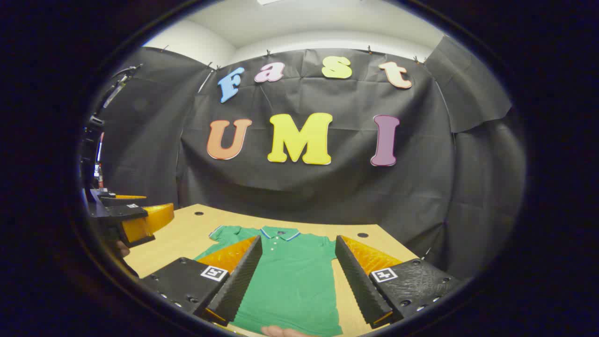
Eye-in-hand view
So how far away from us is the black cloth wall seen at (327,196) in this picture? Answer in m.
approx. 0.767 m

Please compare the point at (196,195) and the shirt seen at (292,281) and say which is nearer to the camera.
the shirt seen at (292,281)

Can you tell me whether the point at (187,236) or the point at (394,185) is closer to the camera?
the point at (187,236)

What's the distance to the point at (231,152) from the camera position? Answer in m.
approx. 0.815 m

